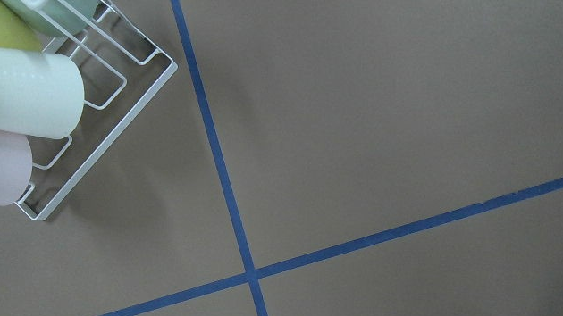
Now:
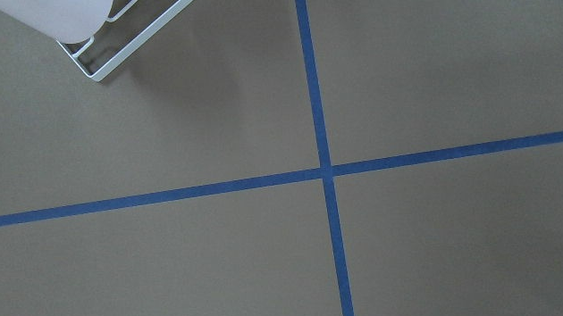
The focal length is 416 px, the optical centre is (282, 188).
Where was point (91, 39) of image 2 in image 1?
[32, 185]
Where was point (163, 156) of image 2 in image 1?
[105, 280]
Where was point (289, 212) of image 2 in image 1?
out of view
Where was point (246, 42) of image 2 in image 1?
[167, 168]
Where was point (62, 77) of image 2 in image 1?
[11, 220]
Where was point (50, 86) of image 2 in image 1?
[2, 229]
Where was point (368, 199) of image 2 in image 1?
[292, 296]
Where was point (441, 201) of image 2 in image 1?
[359, 289]
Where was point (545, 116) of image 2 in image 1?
[441, 197]
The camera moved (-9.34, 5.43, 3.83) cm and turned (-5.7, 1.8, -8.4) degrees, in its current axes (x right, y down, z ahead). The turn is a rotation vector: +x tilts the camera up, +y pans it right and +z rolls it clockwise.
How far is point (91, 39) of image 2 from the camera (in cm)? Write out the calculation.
In image 1: (32, 185)
Lens distortion: small
With the camera's turn undone = (32, 185) rotated by (5.7, -1.8, 8.4) degrees = (18, 104)
Disparity in x = 18 - 91 = -73 px
Pixels from centre = 18 - 282 = -264 px
Depth = (focal length × move right - pixels from centre × move ahead) / disparity = (416 × (-9.34) - (-264) × 3.83) / (-73) = (-3885.44 - (-1011.12)) / (-73) = -2874.32 / (-73) = 39.4 cm
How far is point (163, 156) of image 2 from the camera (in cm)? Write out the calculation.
In image 1: (105, 280)
Lens distortion: small
With the camera's turn undone = (105, 280) rotated by (5.7, -1.8, 8.4) degrees = (83, 211)
Disparity in x = 83 - 163 = -80 px
Pixels from centre = 83 - 282 = -199 px
Depth = (focal length × move right - pixels from centre × move ahead) / disparity = (416 × (-9.34) - (-199) × 3.83) / (-80) = (-3885.44 - (-762.17)) / (-80) = -3123.27 / (-80) = 39.0 cm
